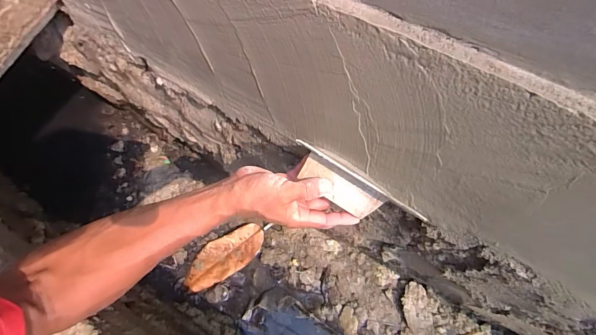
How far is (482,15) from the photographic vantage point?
8.92 inches

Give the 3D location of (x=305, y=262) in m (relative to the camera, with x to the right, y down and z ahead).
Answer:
(0.019, 0.228, 0.801)

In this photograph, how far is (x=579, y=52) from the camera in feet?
0.69

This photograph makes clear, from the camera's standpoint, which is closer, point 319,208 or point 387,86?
point 387,86

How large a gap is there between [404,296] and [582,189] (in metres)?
0.55

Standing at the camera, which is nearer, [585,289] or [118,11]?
[585,289]

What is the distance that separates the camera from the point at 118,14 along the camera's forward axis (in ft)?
1.60

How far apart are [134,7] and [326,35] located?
312 millimetres

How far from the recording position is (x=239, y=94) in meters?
0.46

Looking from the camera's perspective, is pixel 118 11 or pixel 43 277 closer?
pixel 43 277

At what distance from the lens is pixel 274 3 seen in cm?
30.1

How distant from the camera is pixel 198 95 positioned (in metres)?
0.53

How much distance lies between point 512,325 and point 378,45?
53.4cm

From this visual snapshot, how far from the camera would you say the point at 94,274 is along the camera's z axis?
0.34 meters

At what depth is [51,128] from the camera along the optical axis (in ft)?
3.09

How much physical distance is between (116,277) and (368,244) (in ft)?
1.49

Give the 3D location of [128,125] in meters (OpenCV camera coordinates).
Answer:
(-0.494, -0.122, 0.969)

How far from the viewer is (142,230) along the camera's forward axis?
1.184 ft

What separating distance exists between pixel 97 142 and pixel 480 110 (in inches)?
38.86

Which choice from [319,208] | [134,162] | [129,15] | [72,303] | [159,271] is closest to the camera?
[72,303]

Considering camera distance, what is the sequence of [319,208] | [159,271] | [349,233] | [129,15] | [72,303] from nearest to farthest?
1. [72,303]
2. [319,208]
3. [129,15]
4. [349,233]
5. [159,271]

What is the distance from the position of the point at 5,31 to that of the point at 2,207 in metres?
0.29

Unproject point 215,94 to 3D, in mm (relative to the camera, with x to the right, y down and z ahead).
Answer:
(-124, -110, 501)
